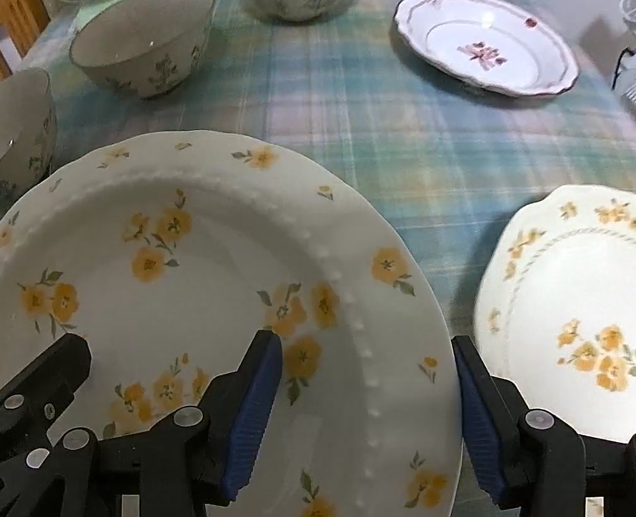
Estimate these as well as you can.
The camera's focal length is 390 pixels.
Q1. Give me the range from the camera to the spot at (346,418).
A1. 0.103 m

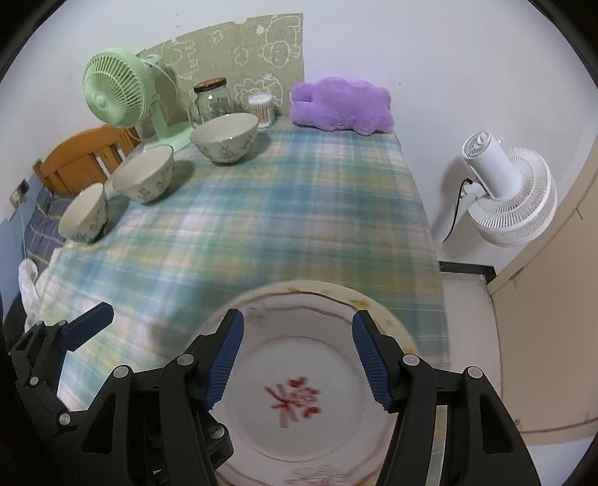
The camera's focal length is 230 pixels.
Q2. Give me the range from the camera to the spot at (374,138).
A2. 0.431 m

